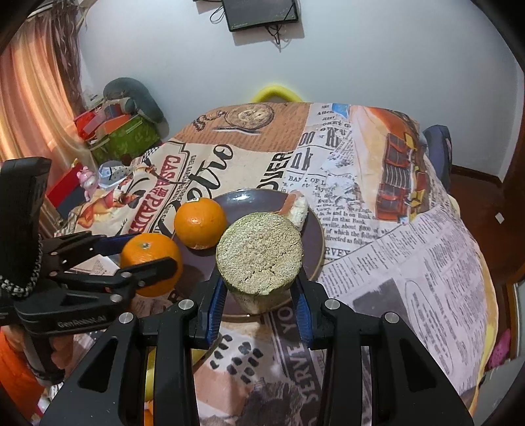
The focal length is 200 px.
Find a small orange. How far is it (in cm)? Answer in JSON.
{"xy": [199, 222], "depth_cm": 22.7}
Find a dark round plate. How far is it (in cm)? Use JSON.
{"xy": [239, 203], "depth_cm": 29.7}
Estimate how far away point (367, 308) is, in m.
0.170
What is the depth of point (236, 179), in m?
0.369
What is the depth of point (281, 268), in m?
0.095
